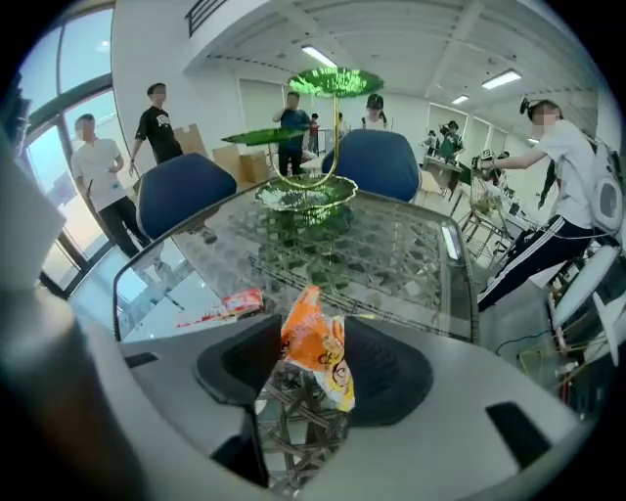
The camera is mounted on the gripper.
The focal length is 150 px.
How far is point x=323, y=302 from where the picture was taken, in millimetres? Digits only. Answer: 182
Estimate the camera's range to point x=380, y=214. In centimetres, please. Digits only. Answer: 32.8
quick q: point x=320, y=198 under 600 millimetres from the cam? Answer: Yes
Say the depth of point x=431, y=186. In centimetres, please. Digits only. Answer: 106.2
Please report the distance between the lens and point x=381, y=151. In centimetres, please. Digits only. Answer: 54.5
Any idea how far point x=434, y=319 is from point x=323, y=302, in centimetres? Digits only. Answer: 15.1
